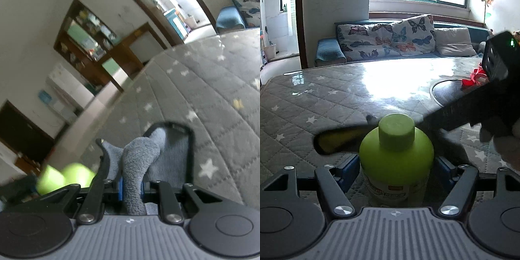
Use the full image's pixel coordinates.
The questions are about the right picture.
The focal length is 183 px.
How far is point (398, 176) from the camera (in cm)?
11.2
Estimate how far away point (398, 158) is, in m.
0.112
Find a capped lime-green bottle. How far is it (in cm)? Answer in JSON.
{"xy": [396, 162], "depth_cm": 11.2}
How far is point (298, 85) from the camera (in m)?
0.455
